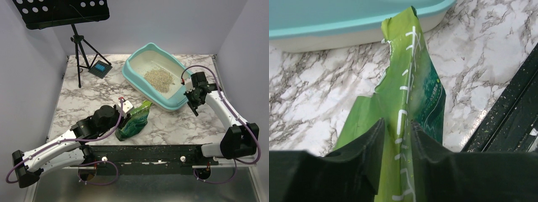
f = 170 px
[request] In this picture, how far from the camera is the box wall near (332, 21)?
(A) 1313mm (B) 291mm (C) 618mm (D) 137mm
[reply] B
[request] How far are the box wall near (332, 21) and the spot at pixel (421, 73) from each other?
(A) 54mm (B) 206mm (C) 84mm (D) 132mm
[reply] B
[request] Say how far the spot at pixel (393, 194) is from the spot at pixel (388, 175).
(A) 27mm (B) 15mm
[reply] B
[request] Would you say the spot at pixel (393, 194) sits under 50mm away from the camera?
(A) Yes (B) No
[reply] B
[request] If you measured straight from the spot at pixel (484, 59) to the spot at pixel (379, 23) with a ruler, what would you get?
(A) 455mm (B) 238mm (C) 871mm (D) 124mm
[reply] B
